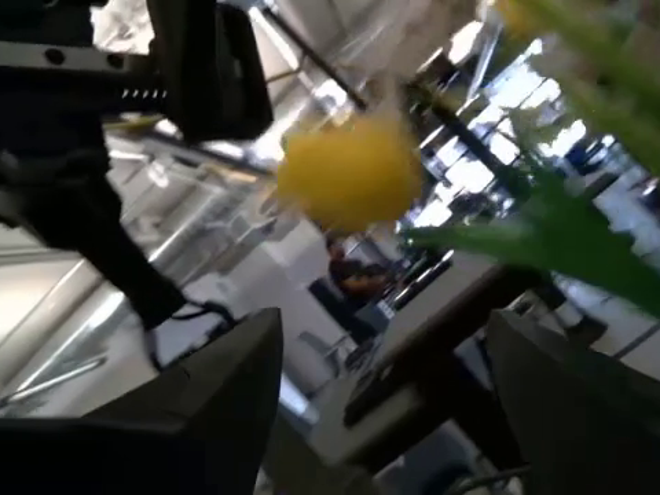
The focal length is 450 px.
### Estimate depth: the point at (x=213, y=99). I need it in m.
~0.174 m

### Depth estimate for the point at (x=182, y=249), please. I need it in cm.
~508.3 cm

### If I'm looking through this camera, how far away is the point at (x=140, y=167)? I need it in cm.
~406.5 cm

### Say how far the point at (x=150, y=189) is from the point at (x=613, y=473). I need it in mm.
~4721 mm

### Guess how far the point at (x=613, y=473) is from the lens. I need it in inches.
~2.4 in

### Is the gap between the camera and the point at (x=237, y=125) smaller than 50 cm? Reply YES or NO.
YES

